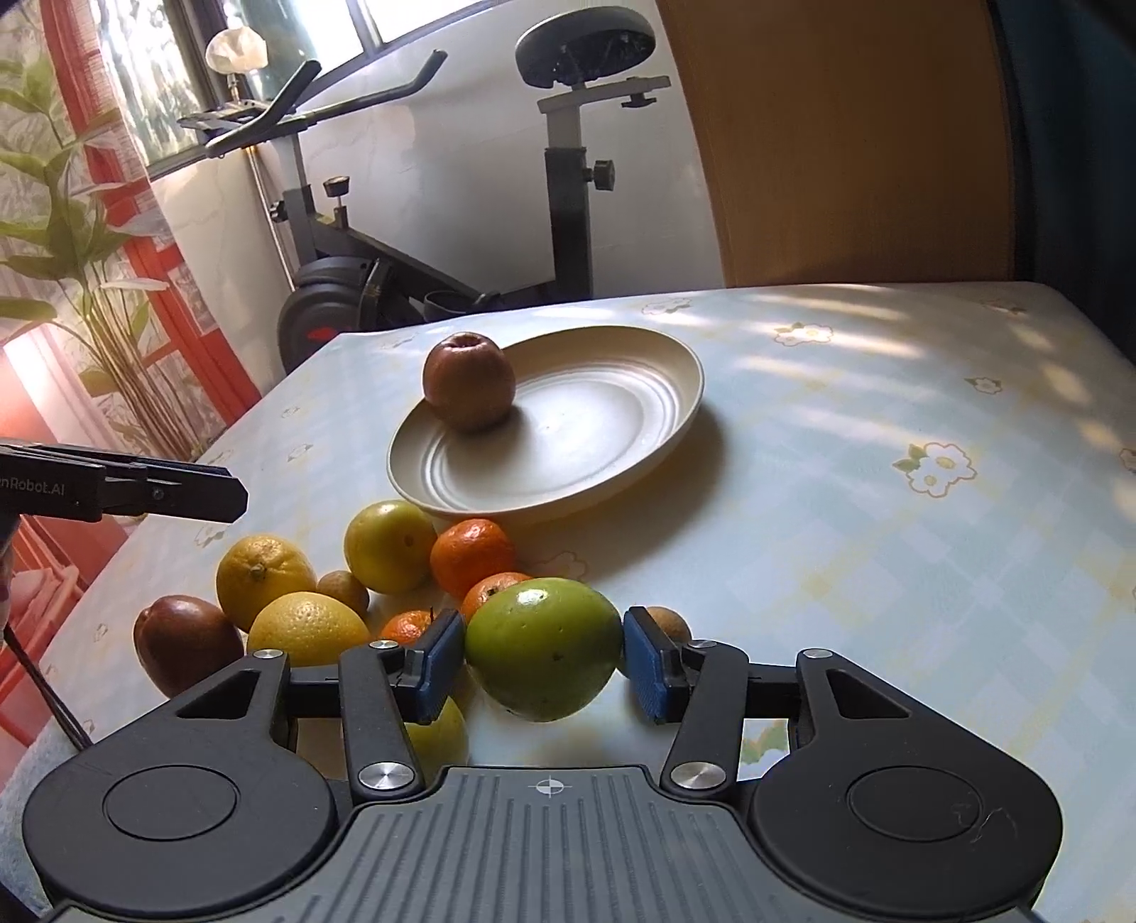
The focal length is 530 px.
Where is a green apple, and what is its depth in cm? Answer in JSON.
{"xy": [542, 647], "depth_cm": 12.7}
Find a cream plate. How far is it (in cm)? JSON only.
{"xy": [603, 434], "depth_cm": 30.7}
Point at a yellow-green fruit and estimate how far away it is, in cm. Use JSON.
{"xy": [388, 545], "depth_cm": 24.0}
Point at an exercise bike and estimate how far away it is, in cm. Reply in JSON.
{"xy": [410, 273], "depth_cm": 93.7}
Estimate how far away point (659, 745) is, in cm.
16.7
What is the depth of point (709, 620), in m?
0.20
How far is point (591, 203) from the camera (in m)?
1.00
